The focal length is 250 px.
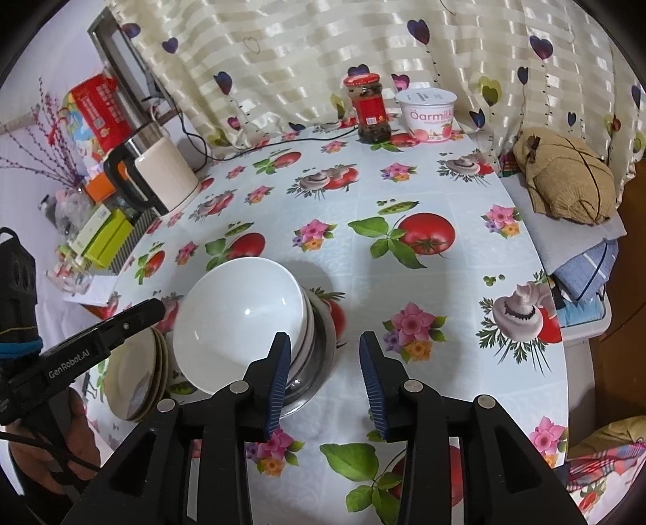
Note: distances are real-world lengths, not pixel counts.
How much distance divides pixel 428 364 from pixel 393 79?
1.828ft

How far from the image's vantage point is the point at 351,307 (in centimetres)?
24.2

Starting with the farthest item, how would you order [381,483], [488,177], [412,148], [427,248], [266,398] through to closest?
[412,148], [488,177], [427,248], [381,483], [266,398]

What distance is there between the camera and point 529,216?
15.51 inches

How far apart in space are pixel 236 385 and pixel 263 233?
0.298m

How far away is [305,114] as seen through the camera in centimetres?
50.8

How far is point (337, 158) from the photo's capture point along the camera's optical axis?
42.1 centimetres

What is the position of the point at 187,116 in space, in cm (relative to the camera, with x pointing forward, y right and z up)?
(46.4, -34.0, 39.9)

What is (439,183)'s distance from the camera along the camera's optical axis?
0.305m

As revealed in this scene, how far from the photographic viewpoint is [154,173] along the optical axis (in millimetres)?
431

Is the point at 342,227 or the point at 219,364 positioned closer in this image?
the point at 219,364

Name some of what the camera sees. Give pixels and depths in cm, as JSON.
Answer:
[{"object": "metal bowl", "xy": [319, 364], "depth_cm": 17.8}, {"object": "white bowl", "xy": [242, 319], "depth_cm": 20.5}]

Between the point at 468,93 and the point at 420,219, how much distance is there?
328 mm

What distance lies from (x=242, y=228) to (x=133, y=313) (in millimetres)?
257

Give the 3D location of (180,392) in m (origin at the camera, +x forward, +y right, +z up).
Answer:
(0.240, -0.171, -0.142)

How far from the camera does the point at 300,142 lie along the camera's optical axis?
514 millimetres

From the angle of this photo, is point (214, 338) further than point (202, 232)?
No

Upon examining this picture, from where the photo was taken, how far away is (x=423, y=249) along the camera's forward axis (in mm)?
253
